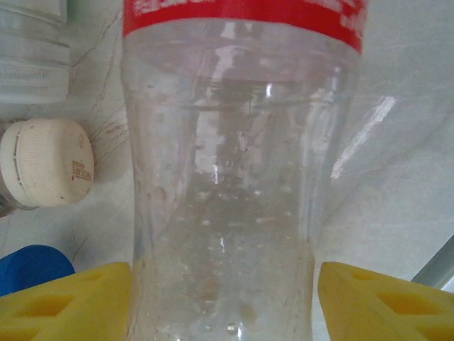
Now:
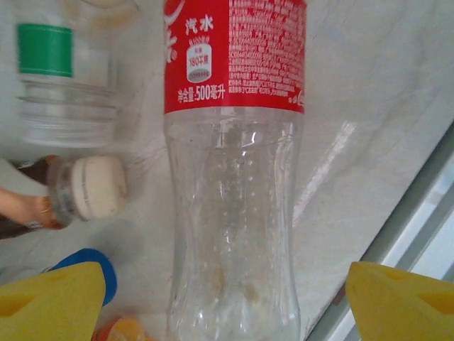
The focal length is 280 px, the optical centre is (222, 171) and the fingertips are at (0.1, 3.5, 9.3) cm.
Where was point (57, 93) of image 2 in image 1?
out of view
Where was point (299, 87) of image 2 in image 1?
[361, 2]
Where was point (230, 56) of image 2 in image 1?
out of view
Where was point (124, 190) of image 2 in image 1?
[89, 168]
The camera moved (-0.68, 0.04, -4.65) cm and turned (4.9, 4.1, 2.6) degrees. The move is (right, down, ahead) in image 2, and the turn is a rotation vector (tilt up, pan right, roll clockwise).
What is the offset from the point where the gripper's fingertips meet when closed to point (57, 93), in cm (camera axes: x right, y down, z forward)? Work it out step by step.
In image 1: out of view, so can't triangulate
Depth by eye: about 11.3 cm
Right of the camera: about -6.8 cm
Down from the camera: about -3.2 cm
Offset = (right, down, depth) - fingertips = (-6.8, -3.2, 11.3) - (0.1, 3.5, 9.3) = (-6.9, -6.7, 2.0) cm
Between the fingers? no
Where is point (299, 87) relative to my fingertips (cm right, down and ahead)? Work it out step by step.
In image 1: (361, 2)
Lens distortion: small
Without the rotation = (361, 2) rotated by (-4.9, -4.1, -2.6) degrees = (325, 32)
Disparity in y = 32 - 87 = -55 px
Pixels from centre = 32 - 171 = -139 px
Depth = (focal length * move down - pixels from centre * move ahead) / disparity = (280 * 0.04 - (-139) * (-4.65)) / (-55) = (11.2 - 646.35) / (-55) = -635.15 / (-55) = 11.5 cm
Right of the camera = (x - centre x) * depth / focal length = (299 - 222) * 11.5 / 280 = 3.2 cm
Down from the camera = (y - centre y) * depth / focal length = (87 - 171) * 11.5 / 280 = -3.5 cm
Offset = (right, down, depth) - fingertips = (3.2, -3.5, 11.5) - (0.1, 3.5, 9.3) = (3.1, -7.0, 2.2) cm
Between the fingers? no
